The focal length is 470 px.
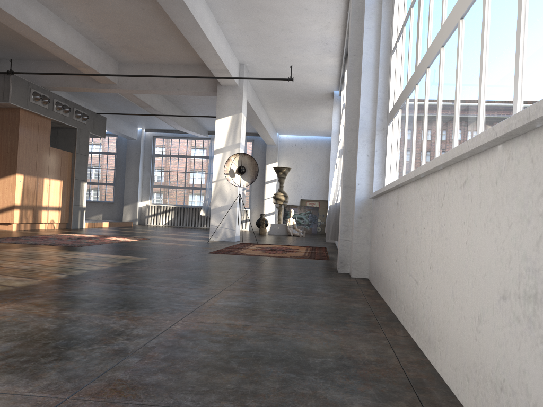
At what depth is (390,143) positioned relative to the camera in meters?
4.53

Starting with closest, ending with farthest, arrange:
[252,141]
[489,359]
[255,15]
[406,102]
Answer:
[489,359] < [406,102] < [255,15] < [252,141]

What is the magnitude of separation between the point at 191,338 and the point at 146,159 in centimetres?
1866

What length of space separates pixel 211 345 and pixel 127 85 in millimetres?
10011

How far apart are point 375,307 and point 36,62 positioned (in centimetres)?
1095

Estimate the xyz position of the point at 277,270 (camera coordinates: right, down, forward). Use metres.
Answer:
(-0.16, 0.63, 5.18)

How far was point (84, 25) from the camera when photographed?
8.73m

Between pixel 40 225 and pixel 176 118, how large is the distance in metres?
5.54

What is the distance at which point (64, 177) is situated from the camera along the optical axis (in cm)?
1232

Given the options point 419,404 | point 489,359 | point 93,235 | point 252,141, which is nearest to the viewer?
point 489,359

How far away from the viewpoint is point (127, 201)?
19.4 m

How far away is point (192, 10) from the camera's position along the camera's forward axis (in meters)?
6.81

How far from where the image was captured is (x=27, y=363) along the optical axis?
173 centimetres

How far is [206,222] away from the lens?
1917cm

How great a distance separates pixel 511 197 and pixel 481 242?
256 mm

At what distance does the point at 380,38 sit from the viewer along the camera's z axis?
4.85m

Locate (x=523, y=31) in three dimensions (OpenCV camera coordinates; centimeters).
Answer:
(73, -58, 149)

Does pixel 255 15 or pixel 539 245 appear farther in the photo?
pixel 255 15

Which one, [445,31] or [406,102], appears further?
[406,102]

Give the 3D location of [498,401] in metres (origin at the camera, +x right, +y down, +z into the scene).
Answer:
(0.55, 0.50, 1.24)

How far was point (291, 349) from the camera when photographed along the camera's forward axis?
209 centimetres

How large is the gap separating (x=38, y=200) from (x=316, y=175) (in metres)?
10.8

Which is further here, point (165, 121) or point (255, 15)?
point (165, 121)
